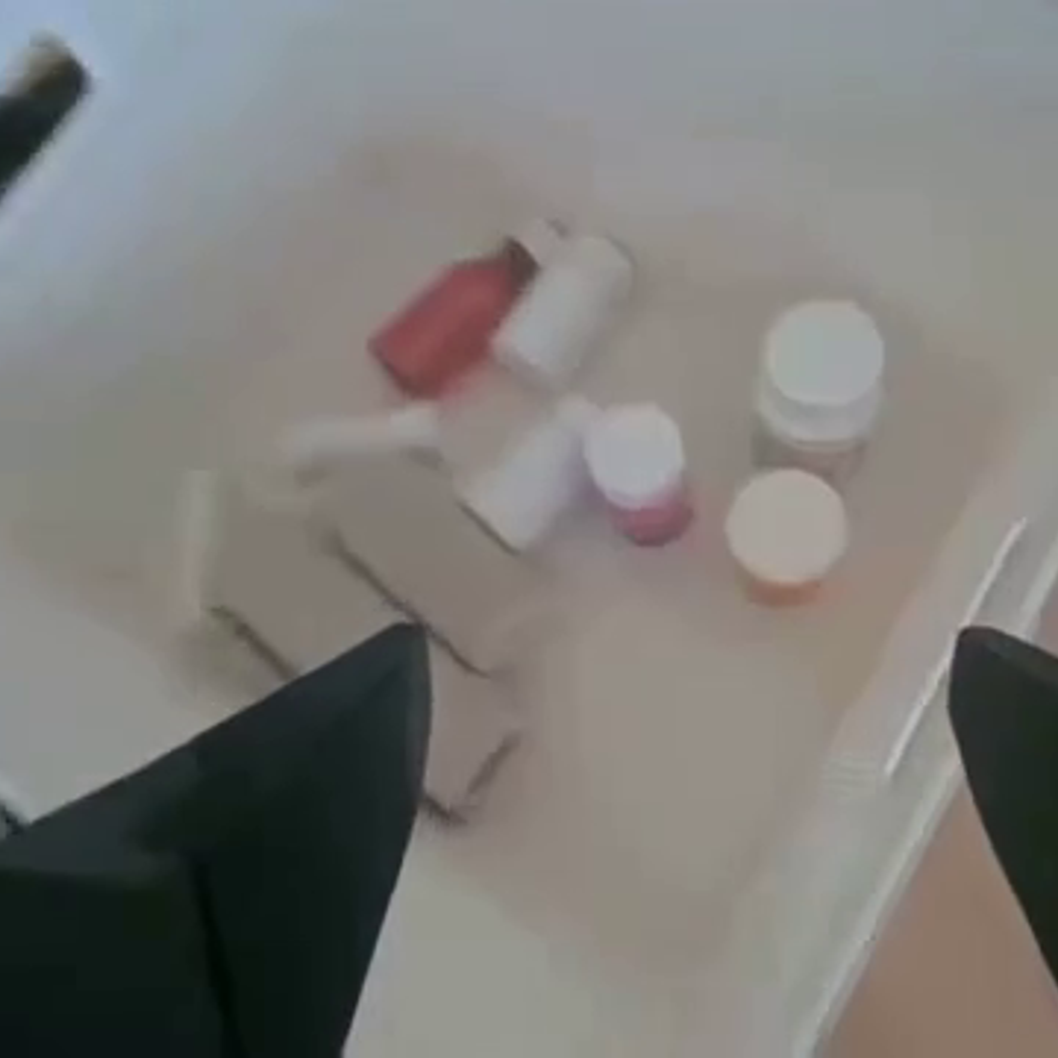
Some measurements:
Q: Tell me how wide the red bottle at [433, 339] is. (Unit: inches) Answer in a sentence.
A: The red bottle at [433, 339] measures 1.5 inches across.
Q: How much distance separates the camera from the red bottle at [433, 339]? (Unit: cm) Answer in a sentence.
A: The red bottle at [433, 339] sits 46.6 centimetres from the camera.
